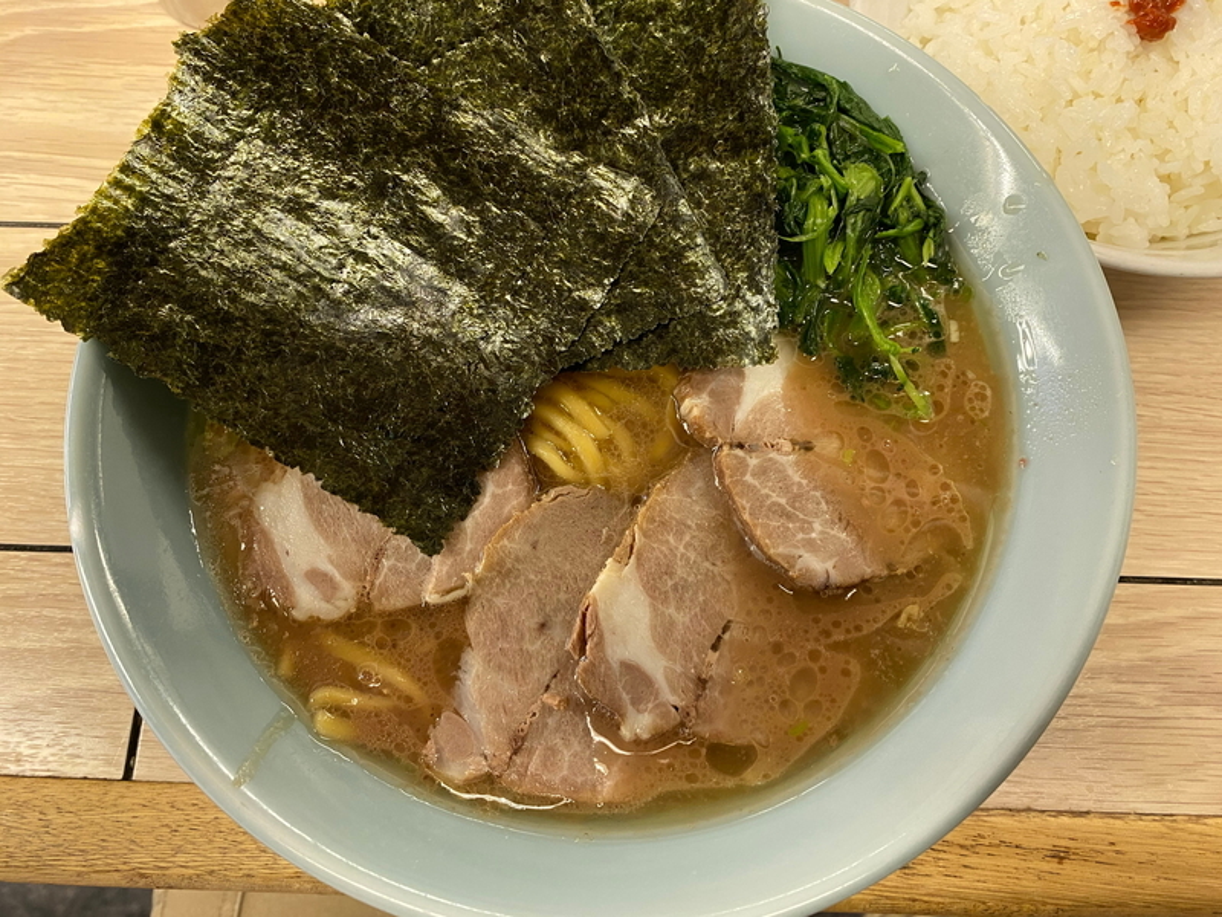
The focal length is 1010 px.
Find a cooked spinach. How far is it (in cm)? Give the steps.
Position in the image: (856, 240)
Edge pixels: (813, 69), (908, 411)
Apparent size = √((908 - 813)² + (411 - 69)²) = 355 px
Real size ≈ 7.3 cm
Depth = focal length × real size / apparent size = 1010 × 7.3 / 355 = 20.8 cm
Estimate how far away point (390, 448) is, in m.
0.191
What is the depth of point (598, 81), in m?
0.183
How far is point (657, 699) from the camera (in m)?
0.193
